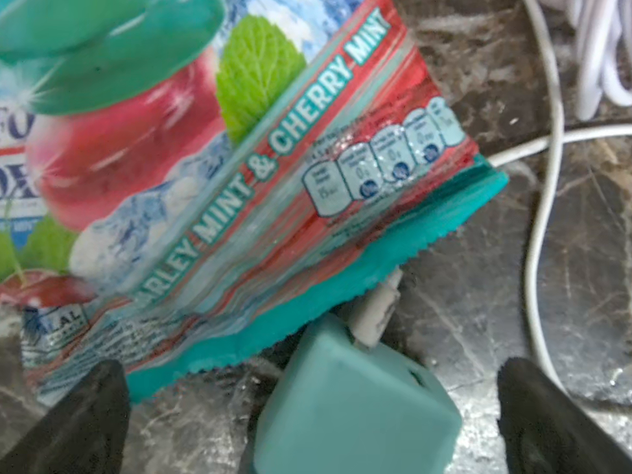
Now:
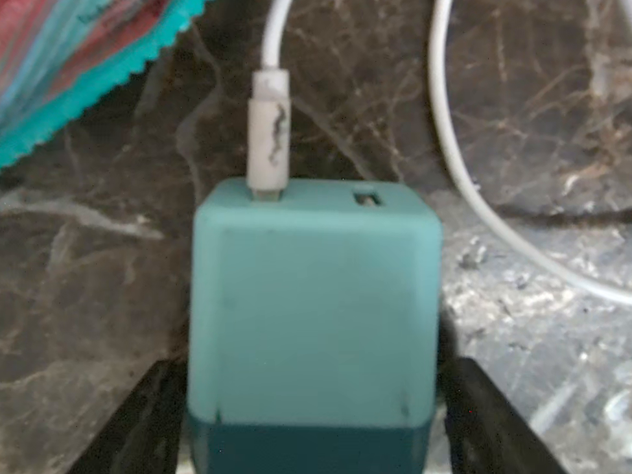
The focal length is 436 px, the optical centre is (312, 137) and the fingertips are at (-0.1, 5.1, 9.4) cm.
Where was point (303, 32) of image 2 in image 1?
[434, 251]
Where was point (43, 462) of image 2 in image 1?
out of view
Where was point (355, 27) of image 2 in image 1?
[469, 251]
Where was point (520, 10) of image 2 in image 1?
[581, 250]
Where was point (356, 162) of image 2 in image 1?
[464, 345]
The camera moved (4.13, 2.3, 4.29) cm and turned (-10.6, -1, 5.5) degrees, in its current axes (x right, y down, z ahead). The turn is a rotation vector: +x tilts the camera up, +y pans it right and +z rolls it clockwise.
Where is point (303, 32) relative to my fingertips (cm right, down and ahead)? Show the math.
In image 1: (434, 251)
Lens distortion: small
With the camera's turn undone = (434, 251) rotated by (10.6, 1, -5.5) degrees = (445, 156)
Disparity in x = 445 − 303 = 142 px
Pixels from centre = 445 − 312 = 133 px
Depth = (focal length × move right − pixels from centre × move ahead) / disparity = (436 × 4.13 − 133 × 4.29) / 142 = (1800.68 − 570.57) / 142 = 1230.11 / 142 = 8.7 cm
Right of the camera ≈ -0.2 cm
Down from the camera ≈ -1.9 cm
Offset = (right, down, depth) − fingertips = (-0.2, -1.9, 8.7) − (-0.1, 5.1, 9.4) = (-0.1, -7.0, -0.7) cm
Between the fingers? no
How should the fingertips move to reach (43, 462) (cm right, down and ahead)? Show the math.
In image 1: out of view, so can't triangulate
Estimated depth ≈ 10.0 cm
Right of the camera ≈ -6.2 cm
Down from the camera ≈ 7.0 cm
Offset = (right, down, depth) − fingertips = (-6.2, 7.0, 10.0) − (-0.1, 5.1, 9.4) = (-6.1, 1.9, 0.6) cm
Between the fingers? no
